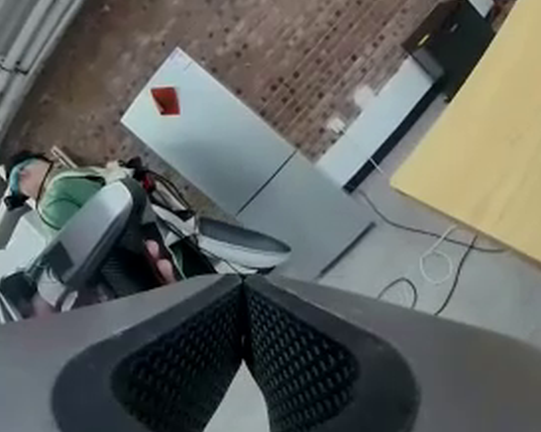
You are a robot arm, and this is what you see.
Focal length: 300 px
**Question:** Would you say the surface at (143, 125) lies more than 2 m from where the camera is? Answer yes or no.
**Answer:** No

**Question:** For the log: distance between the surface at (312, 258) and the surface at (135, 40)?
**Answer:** 1.91 m

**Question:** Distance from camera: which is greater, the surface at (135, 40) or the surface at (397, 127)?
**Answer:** The surface at (397, 127)

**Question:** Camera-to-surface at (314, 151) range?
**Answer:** 2.19 m

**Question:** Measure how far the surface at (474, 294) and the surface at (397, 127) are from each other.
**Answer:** 1.41 m

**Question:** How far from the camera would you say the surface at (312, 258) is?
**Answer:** 1.86 m

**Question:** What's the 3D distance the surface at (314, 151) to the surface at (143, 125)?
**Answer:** 1.25 m

